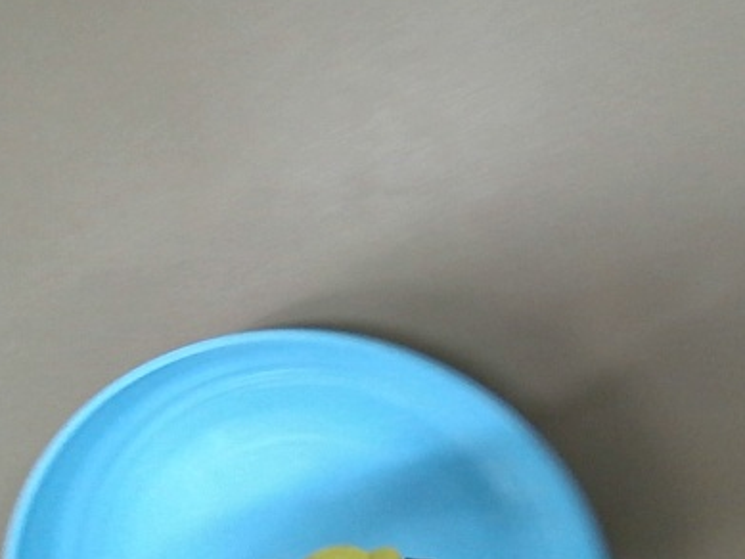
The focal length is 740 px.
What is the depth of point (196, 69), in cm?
23.7
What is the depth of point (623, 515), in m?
0.25
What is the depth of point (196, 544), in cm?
25.3
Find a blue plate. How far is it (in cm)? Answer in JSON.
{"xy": [276, 445], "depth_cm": 24.5}
